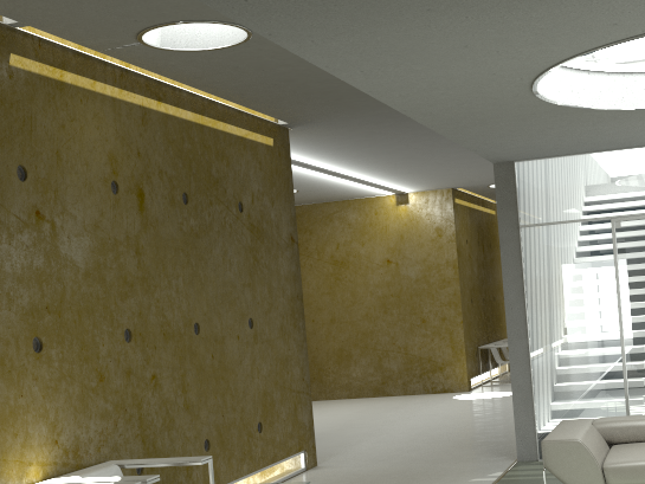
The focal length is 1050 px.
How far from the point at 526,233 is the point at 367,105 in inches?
71.8

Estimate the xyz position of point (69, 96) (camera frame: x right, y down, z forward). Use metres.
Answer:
(-1.58, -0.91, 6.89)

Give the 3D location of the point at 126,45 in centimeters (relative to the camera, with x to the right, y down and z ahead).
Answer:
(-124, -124, 697)

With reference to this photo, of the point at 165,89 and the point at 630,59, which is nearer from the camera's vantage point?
the point at 630,59

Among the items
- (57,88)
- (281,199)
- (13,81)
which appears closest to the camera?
(13,81)

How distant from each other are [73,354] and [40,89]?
162 cm

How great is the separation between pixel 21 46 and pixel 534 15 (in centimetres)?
331

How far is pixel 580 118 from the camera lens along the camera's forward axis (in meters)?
7.32

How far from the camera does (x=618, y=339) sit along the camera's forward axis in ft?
29.5

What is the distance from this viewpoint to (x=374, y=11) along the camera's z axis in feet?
14.2

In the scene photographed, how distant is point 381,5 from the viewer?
13.9 ft

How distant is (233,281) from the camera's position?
885cm

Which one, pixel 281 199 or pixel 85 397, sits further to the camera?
pixel 281 199

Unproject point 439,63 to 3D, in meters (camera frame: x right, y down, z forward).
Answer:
(0.59, -0.90, 5.33)

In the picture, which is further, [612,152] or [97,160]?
[612,152]

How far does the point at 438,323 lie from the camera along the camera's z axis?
55.3 feet

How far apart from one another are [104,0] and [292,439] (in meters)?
4.92

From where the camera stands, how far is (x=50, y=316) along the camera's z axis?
21.1ft

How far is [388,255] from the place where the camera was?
17183 millimetres

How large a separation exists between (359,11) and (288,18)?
11.4 inches

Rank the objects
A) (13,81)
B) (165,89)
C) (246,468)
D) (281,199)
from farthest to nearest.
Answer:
(281,199) > (246,468) > (165,89) > (13,81)

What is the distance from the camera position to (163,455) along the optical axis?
747cm

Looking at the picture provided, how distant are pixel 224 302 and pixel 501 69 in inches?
150
